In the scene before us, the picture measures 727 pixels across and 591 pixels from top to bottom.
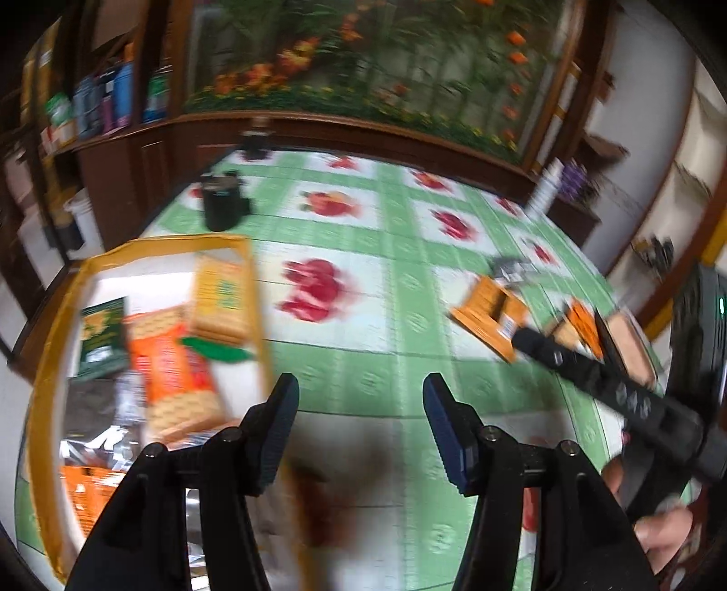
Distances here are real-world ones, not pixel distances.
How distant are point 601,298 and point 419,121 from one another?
3.607ft

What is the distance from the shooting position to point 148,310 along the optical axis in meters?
0.199

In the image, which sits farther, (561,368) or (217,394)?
(217,394)

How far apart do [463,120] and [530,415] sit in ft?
4.547

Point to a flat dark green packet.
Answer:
(102,337)

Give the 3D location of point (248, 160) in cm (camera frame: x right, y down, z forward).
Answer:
(-23.1, -29.7, 48.2)

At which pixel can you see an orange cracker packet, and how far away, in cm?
[175, 378], 15.5 cm

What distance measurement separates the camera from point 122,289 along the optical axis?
0.202m

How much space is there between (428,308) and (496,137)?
4.450 feet

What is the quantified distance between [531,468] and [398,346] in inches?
7.33

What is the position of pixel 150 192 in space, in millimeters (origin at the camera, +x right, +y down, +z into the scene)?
(-1062, -568, 1020)

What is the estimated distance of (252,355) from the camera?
7.86 inches

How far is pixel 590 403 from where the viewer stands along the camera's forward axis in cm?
23.6

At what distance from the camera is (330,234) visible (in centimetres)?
34.4

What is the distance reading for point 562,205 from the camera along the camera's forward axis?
1.157 m

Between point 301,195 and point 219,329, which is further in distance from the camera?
point 301,195

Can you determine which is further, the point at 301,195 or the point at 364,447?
the point at 301,195

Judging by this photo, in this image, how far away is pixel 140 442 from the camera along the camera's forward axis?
0.391 feet

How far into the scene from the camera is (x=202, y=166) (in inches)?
42.41
